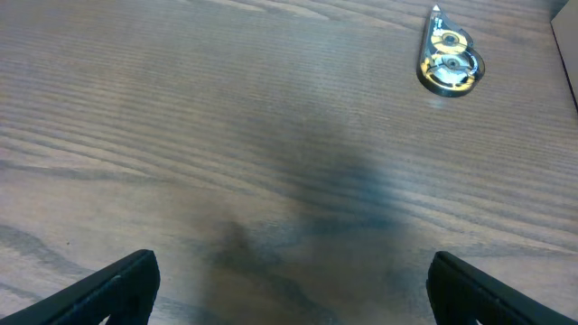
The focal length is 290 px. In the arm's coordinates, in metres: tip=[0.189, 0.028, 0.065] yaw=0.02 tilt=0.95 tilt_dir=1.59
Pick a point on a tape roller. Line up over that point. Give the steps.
Tape roller: at (450, 64)
Spot straight below the gripper: (288, 289)
Gap right in the picture ≈ 0.122 m
Gap up in the picture ≈ 0.160 m
Picture right, in the arm's axes = (cos(yaw), sin(yaw)) = (cos(0.02), sin(0.02)) = (1.000, 0.020)
Picture up, in the arm's axes = (-sin(yaw), cos(yaw)) = (-0.020, 1.000)
Move = gap right · picture right + gap up · picture up = 0.122 · (1.000, 0.020) + 0.160 · (-0.020, 1.000) = (0.119, 0.162) m
Goal = tip + move = (0.189, 0.028) + (0.119, 0.162) = (0.308, 0.190) m
Length of the move = √(0.119² + 0.162²) = 0.201 m
Lined up before moving (within 0.02 m)? 0.201 ≥ 0.02, so no
